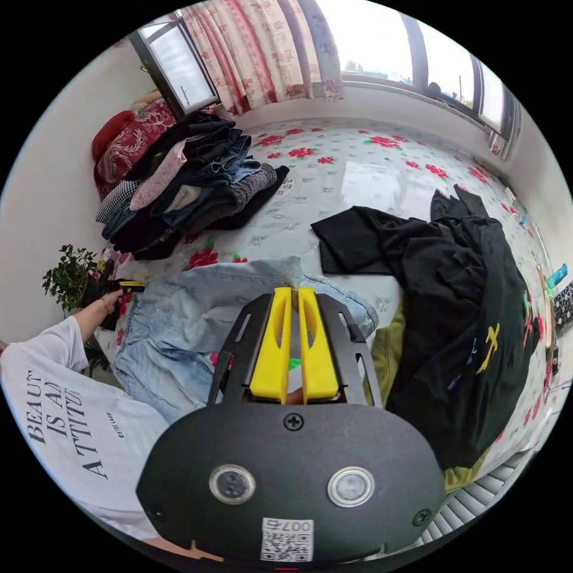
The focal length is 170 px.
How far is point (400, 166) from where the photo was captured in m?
0.521

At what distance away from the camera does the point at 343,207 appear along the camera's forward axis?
483mm

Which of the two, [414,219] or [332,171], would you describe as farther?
[332,171]

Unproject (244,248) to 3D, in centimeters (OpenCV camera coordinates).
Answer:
(-14.2, -14.4, 51.4)

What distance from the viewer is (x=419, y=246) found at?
1.121 feet

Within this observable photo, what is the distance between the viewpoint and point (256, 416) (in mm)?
46

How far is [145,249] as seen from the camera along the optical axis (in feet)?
1.944

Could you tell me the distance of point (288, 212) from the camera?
523 millimetres

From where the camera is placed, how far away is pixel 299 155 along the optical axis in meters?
0.658

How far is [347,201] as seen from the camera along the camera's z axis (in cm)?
49.0

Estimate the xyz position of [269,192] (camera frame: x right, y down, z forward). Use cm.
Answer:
(-7.1, -37.3, 55.1)

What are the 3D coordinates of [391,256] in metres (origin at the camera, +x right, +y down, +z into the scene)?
(0.260, -0.094, 0.371)

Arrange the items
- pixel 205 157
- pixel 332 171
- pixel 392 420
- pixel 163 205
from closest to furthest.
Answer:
pixel 392 420
pixel 205 157
pixel 163 205
pixel 332 171

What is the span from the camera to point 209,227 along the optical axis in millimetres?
577

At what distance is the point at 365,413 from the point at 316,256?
420mm

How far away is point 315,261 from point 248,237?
0.810 ft

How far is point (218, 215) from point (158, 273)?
38.0 centimetres

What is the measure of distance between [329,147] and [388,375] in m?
0.989

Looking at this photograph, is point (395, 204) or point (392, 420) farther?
point (395, 204)

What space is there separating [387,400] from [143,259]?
1070 mm

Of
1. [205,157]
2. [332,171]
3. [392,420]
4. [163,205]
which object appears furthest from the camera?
[332,171]

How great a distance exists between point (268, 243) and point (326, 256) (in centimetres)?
18.7

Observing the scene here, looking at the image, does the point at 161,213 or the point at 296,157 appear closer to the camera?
the point at 161,213
